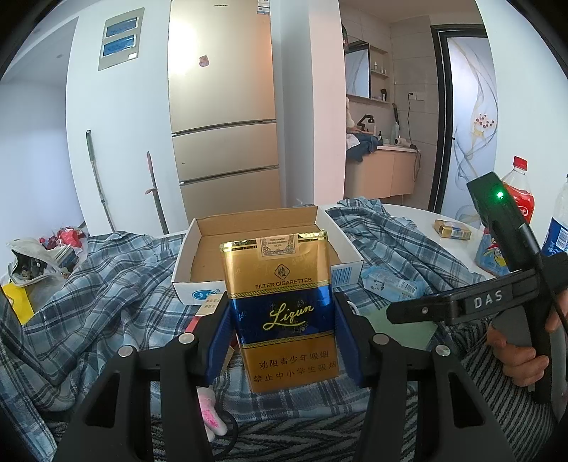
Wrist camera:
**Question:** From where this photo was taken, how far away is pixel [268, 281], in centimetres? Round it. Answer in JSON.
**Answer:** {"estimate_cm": 11}

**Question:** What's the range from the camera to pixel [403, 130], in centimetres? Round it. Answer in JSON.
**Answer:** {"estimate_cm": 173}

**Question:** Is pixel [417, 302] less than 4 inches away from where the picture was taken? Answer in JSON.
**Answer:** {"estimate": false}

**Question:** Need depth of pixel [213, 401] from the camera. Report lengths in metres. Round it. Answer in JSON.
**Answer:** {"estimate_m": 0.13}

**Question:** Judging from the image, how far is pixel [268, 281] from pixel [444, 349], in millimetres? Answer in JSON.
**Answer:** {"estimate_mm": 90}

